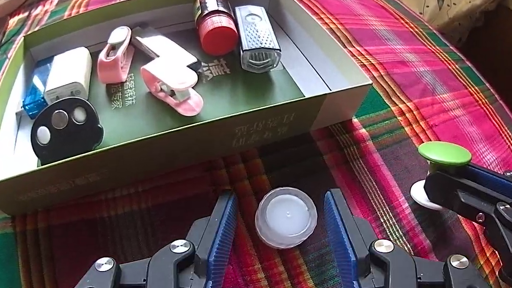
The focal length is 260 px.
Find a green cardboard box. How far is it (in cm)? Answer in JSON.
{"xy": [153, 155], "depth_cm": 10.8}
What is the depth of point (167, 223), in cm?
11.4
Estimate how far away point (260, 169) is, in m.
0.141
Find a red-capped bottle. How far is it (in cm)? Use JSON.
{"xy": [216, 23], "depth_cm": 16.8}
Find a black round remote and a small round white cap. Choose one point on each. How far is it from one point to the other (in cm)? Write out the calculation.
Black round remote: pixel (66, 131), depth ≈ 10.7 cm
Small round white cap: pixel (286, 216), depth ≈ 11.1 cm
Gap across the image ≈ 12.4 cm
Depth gap = 11.1 − 10.7 = 0.4 cm
Straight-line distance = √(gap across the image² + depth gap²) = √(12.4² + 0.4²) = 12.4 cm
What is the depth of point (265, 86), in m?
0.179
